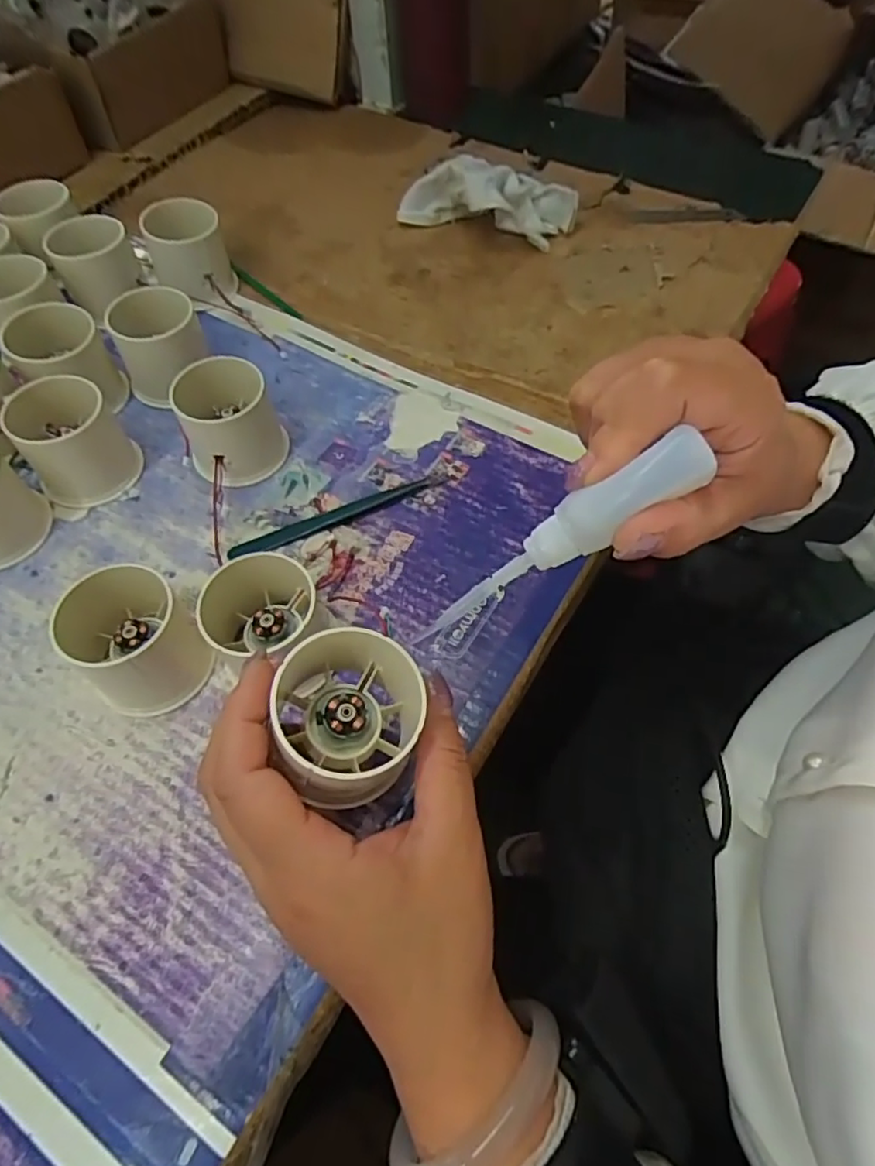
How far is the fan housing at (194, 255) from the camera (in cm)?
43.0
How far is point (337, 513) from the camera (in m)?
0.345
